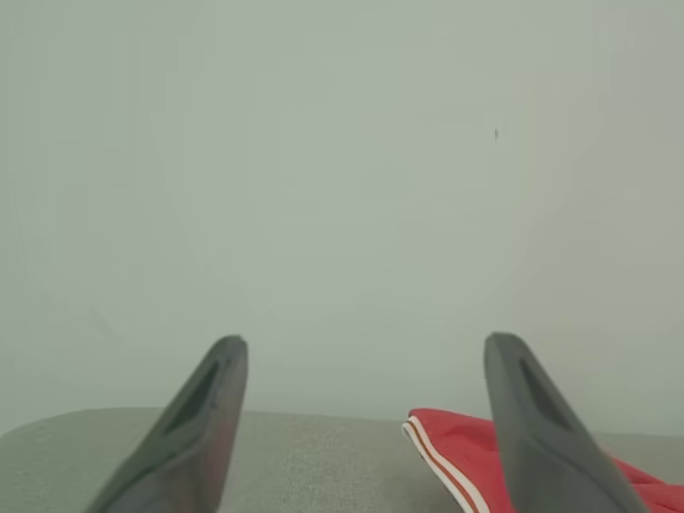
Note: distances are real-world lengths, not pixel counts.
Prompt: How far would I have to move to get from point column 251, row 249 to point column 328, row 268 in a straight line?
Response: 8.1 centimetres.

Prompt: Does point column 34, row 380 fall at a range of less than 80 centimetres from the camera? Return a boolean.
Response: True

Prompt: distance camera point column 312, row 71
Response: 56.7 centimetres.

